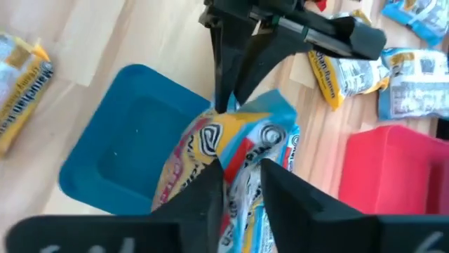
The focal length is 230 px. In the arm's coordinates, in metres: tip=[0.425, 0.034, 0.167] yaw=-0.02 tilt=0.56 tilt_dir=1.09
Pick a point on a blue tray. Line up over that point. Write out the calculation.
Blue tray: at (123, 152)
Where the gripper would land: (245, 166)
Gap right in the picture ~ -0.079 m
Gap up in the picture ~ 0.011 m
Picture right, in the arm's axes = (cos(yaw), sin(yaw)) = (cos(-0.02), sin(-0.02)) = (1.000, -0.020)
Picture up, in the arm's axes = (-sin(yaw), cos(yaw)) = (0.020, 1.000)
Move = gap right * picture right + gap up * picture up = -0.079 * (1.000, -0.020) + 0.011 * (0.020, 1.000) = (-0.079, 0.013) m
New position = tip + move = (0.425, 0.034) + (-0.079, 0.013) = (0.346, 0.047) m
Distance to move = sqrt((-0.079)**2 + 0.013**2) = 0.080 m
Already lined up (within 0.02 m)? 0.080 >= 0.02, so no
